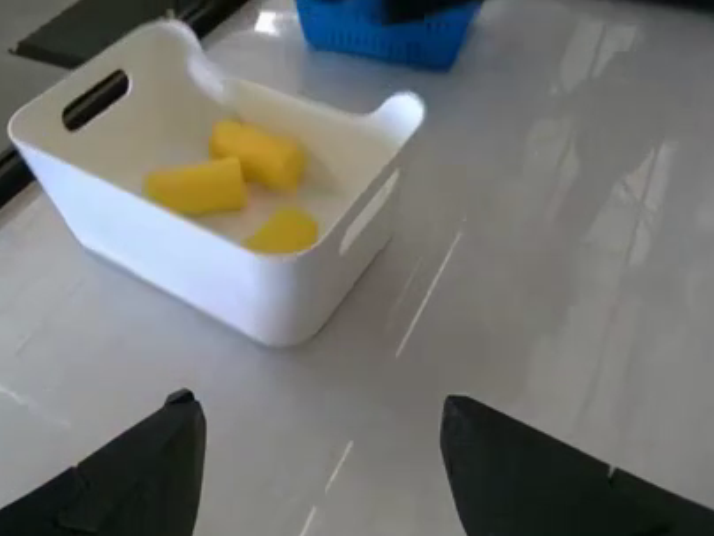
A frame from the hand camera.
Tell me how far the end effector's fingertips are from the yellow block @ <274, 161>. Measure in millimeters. 276 millimeters
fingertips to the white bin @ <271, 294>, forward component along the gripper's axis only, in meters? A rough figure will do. 0.17 meters
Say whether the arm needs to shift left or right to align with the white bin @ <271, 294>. left
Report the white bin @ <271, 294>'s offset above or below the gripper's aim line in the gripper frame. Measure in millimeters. down: 28 millimeters
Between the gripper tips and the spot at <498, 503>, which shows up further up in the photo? the gripper tips
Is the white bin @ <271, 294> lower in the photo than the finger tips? no
